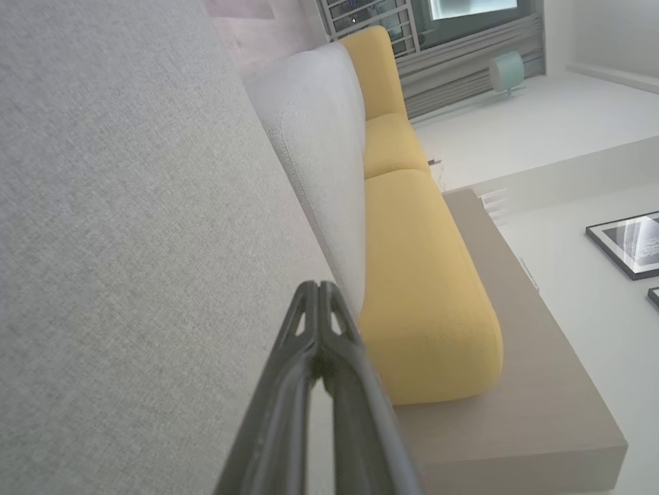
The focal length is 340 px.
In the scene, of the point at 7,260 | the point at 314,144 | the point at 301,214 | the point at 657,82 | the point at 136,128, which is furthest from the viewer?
the point at 657,82

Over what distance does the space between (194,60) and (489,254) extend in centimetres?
146.0

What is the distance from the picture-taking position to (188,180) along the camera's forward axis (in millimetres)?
230

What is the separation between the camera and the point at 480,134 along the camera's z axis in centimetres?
266.1

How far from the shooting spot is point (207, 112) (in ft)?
0.924

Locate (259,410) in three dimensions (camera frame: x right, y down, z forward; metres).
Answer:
(-0.013, 0.031, 0.061)

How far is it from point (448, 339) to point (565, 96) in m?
2.863

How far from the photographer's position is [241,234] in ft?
0.910

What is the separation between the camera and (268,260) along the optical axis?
12.16 inches

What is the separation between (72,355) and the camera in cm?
13.3

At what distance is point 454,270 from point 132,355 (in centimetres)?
96.4

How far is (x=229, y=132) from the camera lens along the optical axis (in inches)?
12.25

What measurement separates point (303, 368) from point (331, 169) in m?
0.732

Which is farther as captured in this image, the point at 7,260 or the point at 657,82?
the point at 657,82

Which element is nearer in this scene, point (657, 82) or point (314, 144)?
point (314, 144)

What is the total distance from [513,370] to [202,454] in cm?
105.8

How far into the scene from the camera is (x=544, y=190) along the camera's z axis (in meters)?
1.994

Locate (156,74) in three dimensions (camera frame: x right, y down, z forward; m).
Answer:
(-0.120, -0.120, 0.230)

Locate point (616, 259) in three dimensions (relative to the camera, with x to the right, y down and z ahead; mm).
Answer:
(1313, 55, 1540)

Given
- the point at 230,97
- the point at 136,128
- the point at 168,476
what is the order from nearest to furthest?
the point at 168,476
the point at 136,128
the point at 230,97

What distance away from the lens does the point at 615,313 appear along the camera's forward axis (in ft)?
4.371

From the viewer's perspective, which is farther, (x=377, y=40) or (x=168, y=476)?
(x=377, y=40)

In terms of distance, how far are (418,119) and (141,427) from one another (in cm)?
385.6
